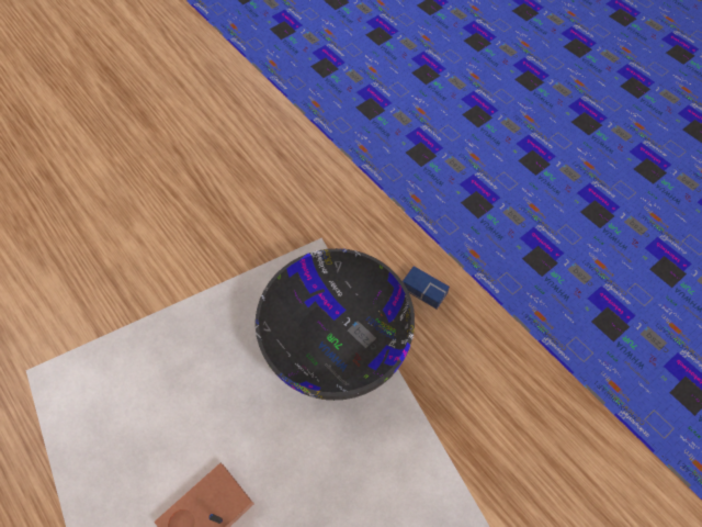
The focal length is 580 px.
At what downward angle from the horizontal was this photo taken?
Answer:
about 61 degrees
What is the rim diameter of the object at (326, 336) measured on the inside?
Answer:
about 16 cm
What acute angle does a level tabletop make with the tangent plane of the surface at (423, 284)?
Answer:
about 1 degree
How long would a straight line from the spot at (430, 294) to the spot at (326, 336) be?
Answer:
about 13 cm
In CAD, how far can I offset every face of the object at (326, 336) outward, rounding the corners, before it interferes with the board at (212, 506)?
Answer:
about 11 cm
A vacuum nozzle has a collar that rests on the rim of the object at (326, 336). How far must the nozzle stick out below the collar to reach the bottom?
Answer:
about 7 cm
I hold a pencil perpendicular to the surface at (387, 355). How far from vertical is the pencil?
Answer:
about 48 degrees
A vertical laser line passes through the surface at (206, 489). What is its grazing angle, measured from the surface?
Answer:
about 90 degrees
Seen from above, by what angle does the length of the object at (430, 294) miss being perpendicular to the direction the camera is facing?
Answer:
about 35 degrees
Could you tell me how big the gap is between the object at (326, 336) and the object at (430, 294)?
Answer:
about 3 cm
